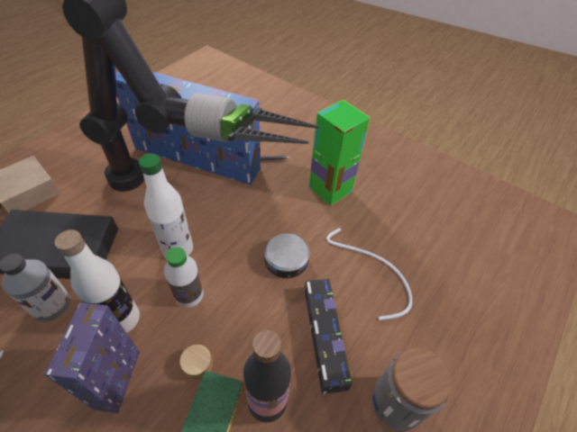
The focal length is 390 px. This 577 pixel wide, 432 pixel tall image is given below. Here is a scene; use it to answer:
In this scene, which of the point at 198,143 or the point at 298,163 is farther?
the point at 298,163

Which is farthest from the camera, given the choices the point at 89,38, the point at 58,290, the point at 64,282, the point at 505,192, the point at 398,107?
the point at 398,107

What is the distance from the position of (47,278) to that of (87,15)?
1.300ft

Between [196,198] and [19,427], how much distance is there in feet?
1.590

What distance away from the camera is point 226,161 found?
2.793ft

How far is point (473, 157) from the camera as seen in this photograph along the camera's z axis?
6.821ft

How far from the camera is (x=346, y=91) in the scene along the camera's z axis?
95.24 inches

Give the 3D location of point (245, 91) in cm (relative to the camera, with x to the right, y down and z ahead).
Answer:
(-12.1, -35.2, 111.0)

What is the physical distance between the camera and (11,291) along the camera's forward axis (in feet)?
1.931

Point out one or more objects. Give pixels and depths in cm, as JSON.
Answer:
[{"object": "cylinder", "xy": [196, 361], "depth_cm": 60.7}, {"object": "bottle", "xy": [183, 277], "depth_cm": 62.0}]

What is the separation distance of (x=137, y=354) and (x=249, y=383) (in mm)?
247

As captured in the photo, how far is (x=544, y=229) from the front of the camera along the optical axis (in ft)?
2.730

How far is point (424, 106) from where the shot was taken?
2.349 metres

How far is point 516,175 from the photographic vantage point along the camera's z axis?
2.000 m

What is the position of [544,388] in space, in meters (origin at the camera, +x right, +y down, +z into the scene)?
(0.407, 0.275, 0.626)

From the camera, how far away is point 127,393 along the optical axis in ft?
1.960

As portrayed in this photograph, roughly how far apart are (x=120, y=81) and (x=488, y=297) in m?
0.826

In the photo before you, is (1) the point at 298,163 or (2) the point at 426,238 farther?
(1) the point at 298,163
